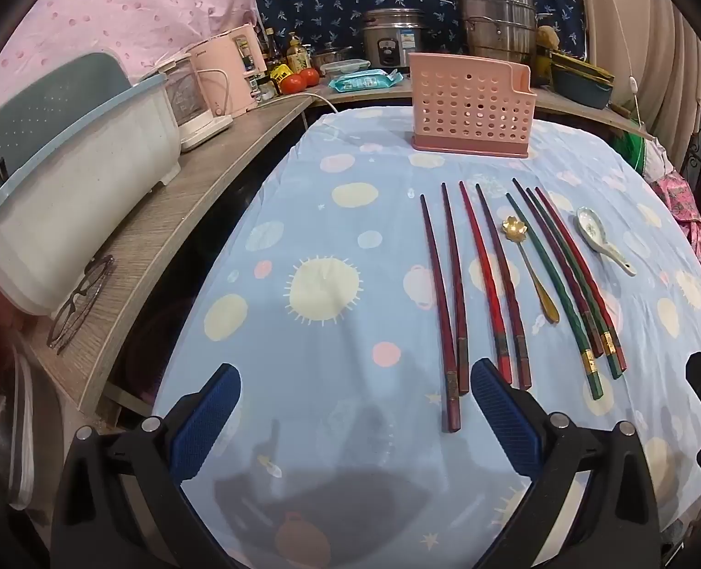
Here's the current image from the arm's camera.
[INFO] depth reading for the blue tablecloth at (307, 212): 30.5 cm
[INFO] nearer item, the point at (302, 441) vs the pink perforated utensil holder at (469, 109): the point at (302, 441)
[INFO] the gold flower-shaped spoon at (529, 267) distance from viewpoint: 21.4 cm
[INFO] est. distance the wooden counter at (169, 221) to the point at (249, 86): 53.3 cm
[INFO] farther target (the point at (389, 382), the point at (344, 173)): the point at (344, 173)
